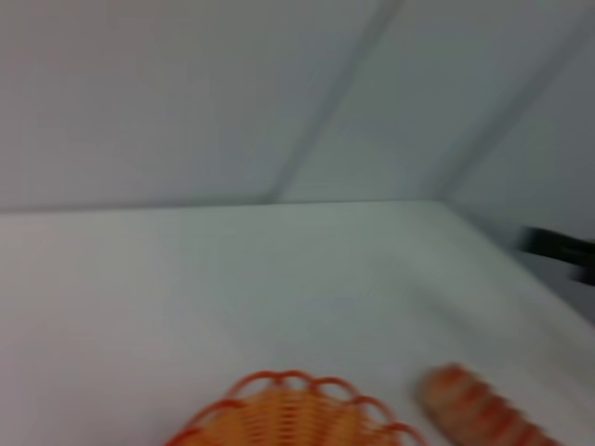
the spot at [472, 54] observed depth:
62.7 centimetres.
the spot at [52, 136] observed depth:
39.2 centimetres.
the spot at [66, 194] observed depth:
42.9 centimetres.
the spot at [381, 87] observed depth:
56.9 centimetres.
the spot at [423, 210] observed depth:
81.6 centimetres.
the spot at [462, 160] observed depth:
82.6 centimetres.
